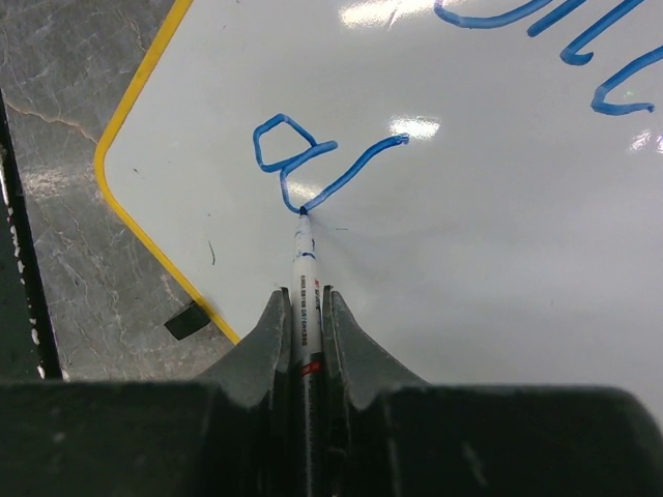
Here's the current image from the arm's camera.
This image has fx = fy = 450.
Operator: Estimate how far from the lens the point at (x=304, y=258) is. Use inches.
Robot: 6.2
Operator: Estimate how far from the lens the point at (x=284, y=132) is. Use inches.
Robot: 7.1
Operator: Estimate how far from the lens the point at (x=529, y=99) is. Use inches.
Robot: 5.8
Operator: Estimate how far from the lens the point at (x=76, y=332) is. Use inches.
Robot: 10.0
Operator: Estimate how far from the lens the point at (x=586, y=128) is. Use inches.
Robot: 5.7
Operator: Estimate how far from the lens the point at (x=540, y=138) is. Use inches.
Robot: 5.9
